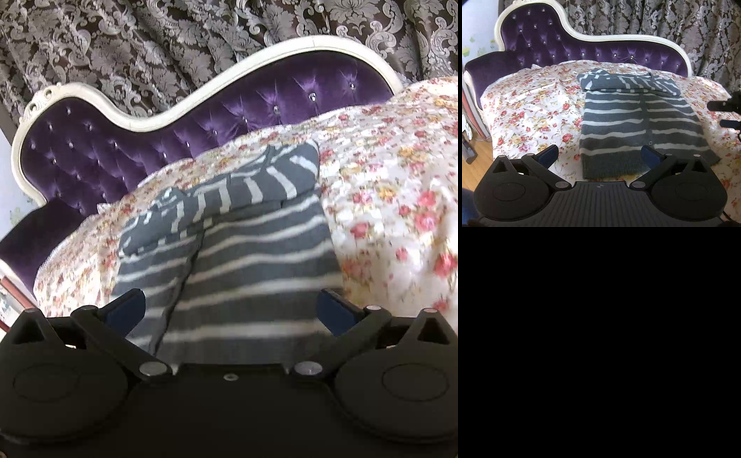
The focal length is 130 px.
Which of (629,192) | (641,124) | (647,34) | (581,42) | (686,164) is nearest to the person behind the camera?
(629,192)

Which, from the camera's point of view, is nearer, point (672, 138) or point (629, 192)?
point (629, 192)

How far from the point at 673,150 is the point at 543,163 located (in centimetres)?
21.7

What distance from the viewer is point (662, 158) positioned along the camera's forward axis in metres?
0.09

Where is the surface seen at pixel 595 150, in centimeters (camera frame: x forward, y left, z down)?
(21.7, 0.7, 5.8)

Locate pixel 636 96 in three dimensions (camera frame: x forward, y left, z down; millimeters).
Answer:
(352, -103, -56)

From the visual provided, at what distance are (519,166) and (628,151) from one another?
17.4cm

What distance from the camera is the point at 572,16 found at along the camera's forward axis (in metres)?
0.60

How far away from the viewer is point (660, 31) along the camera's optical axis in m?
0.58

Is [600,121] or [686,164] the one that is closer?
[686,164]

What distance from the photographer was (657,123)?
0.876 feet

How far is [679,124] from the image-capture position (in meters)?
0.26

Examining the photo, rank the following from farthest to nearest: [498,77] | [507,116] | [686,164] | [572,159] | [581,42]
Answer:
1. [581,42]
2. [498,77]
3. [507,116]
4. [572,159]
5. [686,164]

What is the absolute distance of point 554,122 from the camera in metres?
0.30

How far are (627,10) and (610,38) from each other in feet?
0.67

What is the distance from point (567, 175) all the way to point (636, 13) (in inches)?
30.82

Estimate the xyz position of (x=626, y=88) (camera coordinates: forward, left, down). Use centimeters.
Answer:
(36.4, -7.7, -8.1)

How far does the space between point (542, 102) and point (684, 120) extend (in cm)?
38.5

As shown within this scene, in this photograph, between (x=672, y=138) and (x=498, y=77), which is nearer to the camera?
(x=672, y=138)

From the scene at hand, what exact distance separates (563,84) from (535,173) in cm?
39.0

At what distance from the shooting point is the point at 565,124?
292 millimetres

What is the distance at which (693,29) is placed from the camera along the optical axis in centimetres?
46.4

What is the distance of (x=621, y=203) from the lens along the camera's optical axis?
0.157ft
